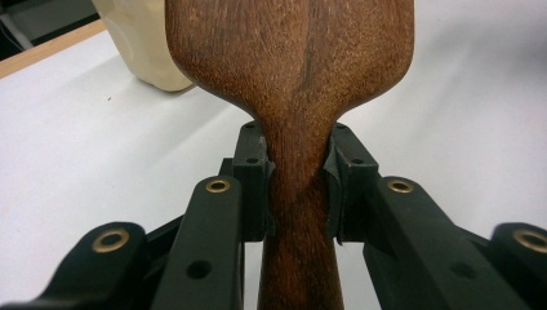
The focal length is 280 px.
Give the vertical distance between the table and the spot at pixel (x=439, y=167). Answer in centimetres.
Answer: 0.0
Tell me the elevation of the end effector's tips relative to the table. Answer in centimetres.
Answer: 9.0
